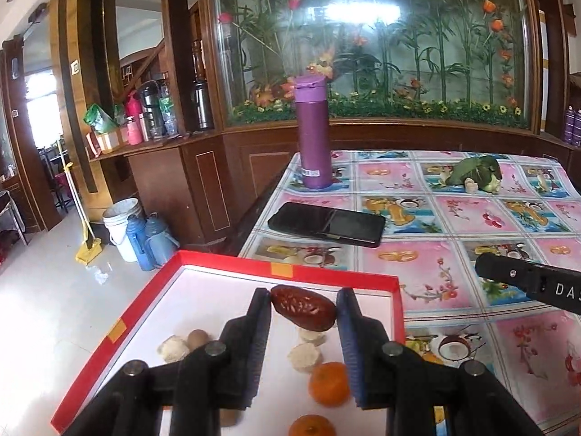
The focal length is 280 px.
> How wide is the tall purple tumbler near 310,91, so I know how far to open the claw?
About 57 millimetres across.
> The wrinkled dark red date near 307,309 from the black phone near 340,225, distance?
I'd say 292 millimetres.
